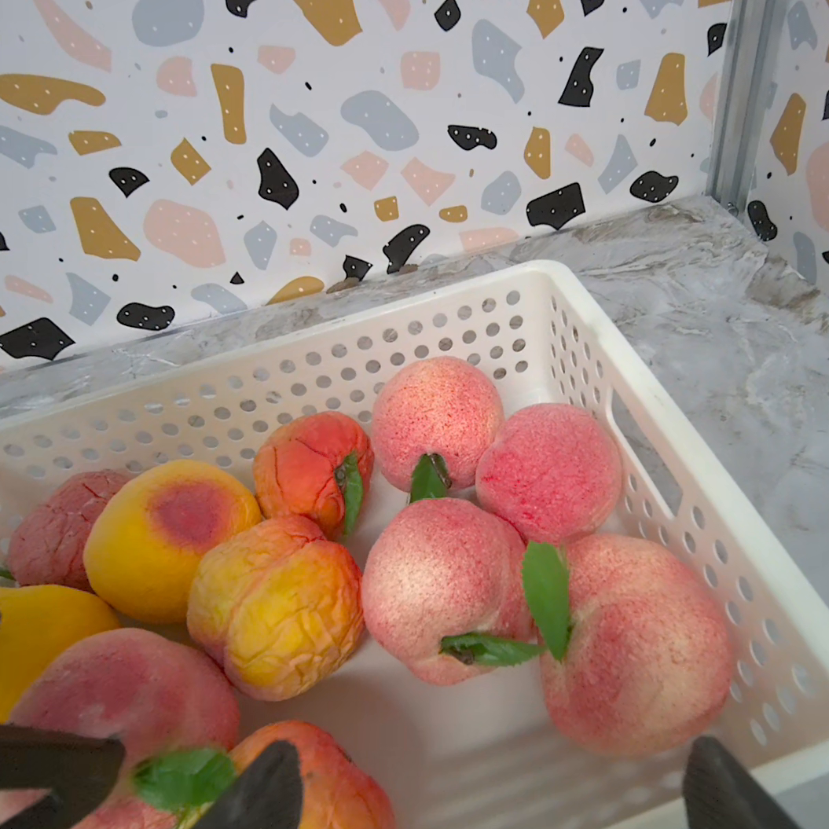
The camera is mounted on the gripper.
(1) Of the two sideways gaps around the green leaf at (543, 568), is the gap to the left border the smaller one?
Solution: No.
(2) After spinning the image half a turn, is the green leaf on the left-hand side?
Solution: Yes.
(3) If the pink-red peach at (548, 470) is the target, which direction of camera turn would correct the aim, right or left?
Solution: Right.
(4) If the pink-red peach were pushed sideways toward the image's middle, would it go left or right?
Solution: Left.
